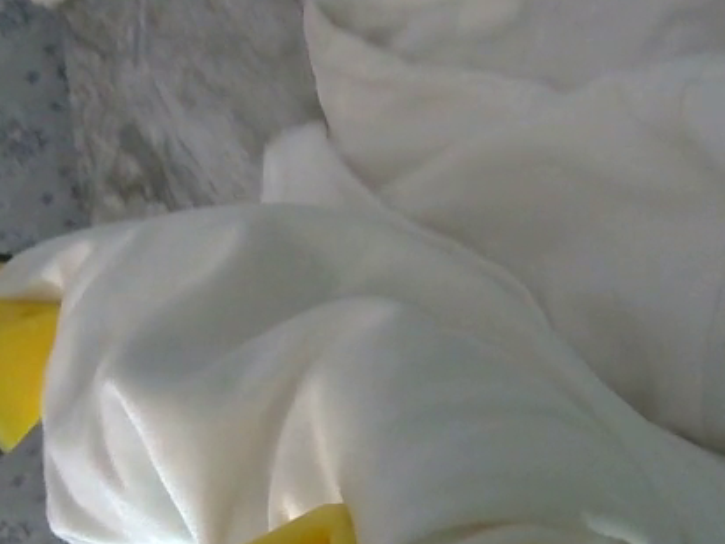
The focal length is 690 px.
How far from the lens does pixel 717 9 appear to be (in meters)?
0.177

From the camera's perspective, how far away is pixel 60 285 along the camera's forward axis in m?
0.181

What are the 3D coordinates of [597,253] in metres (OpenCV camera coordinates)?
(0.069, -0.005, 0.202)

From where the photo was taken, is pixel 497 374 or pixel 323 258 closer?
pixel 497 374

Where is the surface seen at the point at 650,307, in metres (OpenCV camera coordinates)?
(0.081, 0.010, 0.191)

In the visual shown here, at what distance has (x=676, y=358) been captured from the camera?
187 millimetres

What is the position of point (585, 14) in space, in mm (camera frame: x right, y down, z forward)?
(67, -78, 207)

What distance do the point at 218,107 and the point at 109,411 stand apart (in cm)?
29.3

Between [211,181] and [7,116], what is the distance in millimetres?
340

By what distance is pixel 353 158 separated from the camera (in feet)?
0.940

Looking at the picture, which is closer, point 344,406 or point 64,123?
point 344,406

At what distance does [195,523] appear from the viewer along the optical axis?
11.5 centimetres

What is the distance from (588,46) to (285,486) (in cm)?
16.5

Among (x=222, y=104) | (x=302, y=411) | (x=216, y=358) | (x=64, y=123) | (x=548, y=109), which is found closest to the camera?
(x=302, y=411)

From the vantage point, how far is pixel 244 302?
13.4 centimetres

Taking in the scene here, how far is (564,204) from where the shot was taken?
210mm

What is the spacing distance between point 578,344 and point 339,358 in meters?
0.128

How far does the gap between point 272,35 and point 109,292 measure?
0.227 metres

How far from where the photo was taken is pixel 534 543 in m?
0.077

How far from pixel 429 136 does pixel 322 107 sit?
81 millimetres

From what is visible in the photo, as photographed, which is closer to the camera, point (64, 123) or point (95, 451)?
point (95, 451)

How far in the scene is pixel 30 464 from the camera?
711mm

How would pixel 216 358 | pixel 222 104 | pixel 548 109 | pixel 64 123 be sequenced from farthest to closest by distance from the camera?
pixel 64 123, pixel 222 104, pixel 548 109, pixel 216 358
